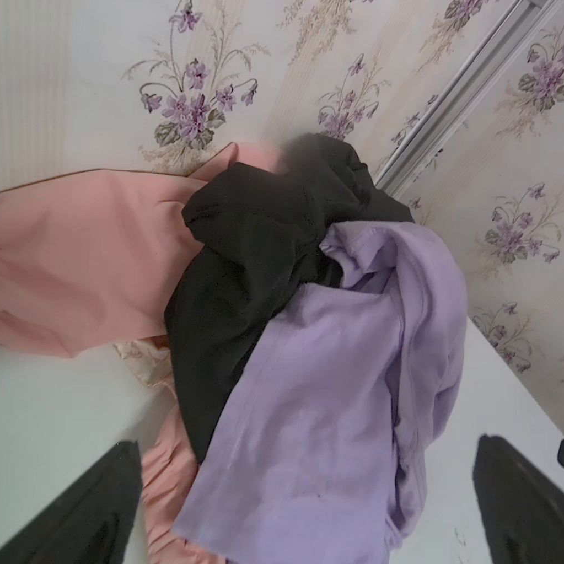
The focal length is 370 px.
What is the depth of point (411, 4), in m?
0.409
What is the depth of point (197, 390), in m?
0.257
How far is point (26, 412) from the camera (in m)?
0.237
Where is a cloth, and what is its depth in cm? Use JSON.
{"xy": [258, 215], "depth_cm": 30.7}
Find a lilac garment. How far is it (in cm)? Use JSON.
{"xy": [306, 498], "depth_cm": 24.2}
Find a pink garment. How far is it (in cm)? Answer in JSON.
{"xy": [59, 268], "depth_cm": 25.4}
